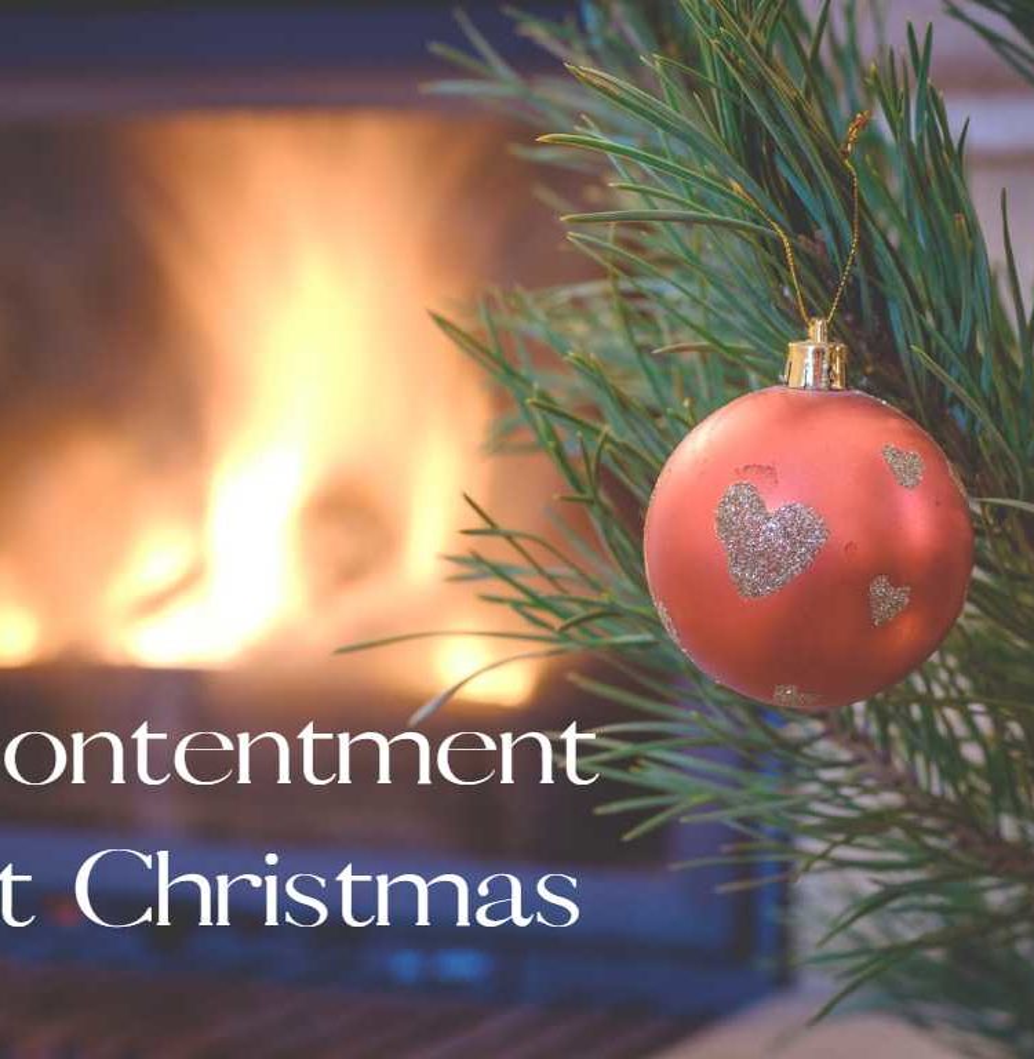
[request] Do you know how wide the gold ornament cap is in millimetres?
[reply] 11 millimetres
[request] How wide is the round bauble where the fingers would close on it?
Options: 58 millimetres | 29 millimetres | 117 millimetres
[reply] 58 millimetres
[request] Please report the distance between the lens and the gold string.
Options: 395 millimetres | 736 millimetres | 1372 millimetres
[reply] 395 millimetres
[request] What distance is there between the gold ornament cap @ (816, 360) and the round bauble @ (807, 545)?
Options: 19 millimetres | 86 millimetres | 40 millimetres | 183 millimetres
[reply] 40 millimetres
